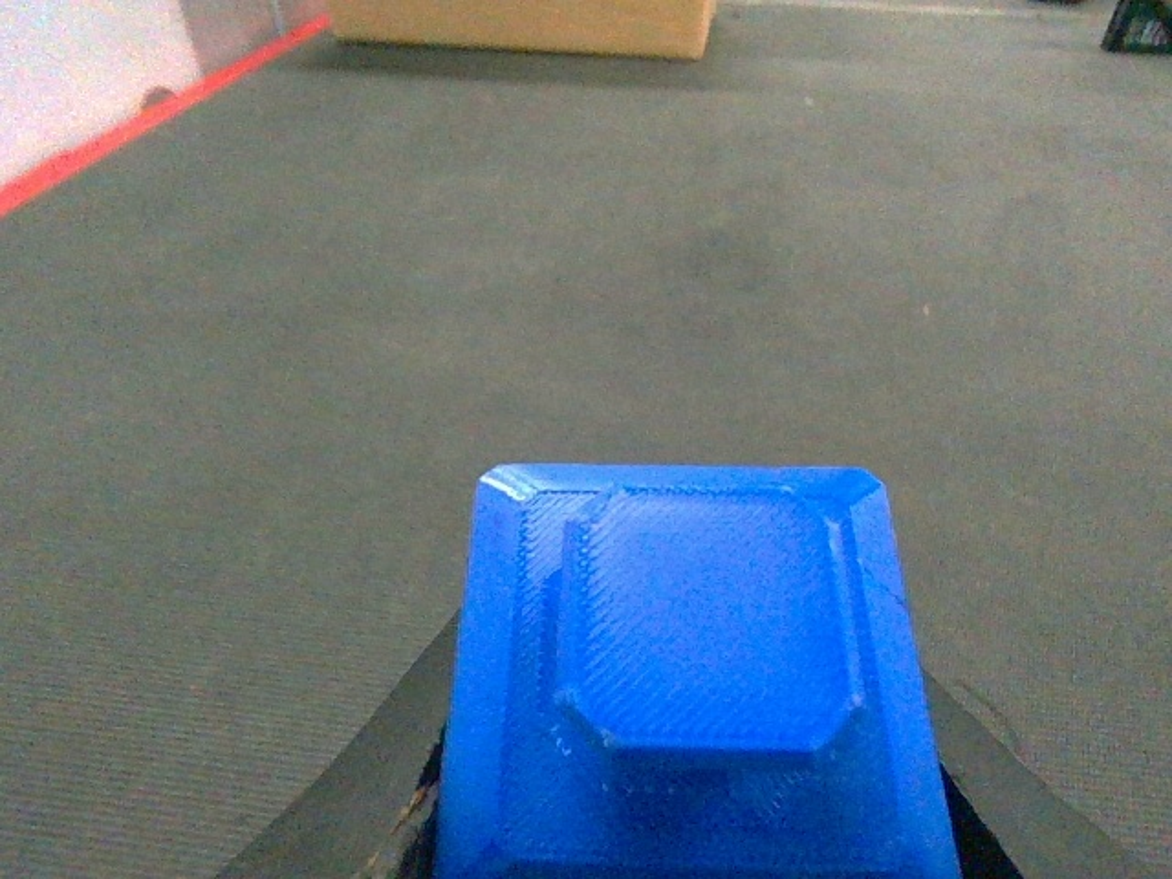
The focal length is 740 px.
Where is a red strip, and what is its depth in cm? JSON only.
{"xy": [66, 163], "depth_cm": 65.3}
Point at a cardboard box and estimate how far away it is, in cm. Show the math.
Position in the image: (656, 28)
Endpoints: (334, 29), (707, 29)
Size in pixels = 707 - 334 = 373 px
True size ≈ 45.8 cm
Distance from the camera = focal length · true size / size in pixels = 740 · 45.8 / 373 = 90.9 cm
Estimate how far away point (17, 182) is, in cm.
61.5
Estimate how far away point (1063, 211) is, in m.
0.570
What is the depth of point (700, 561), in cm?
6.8
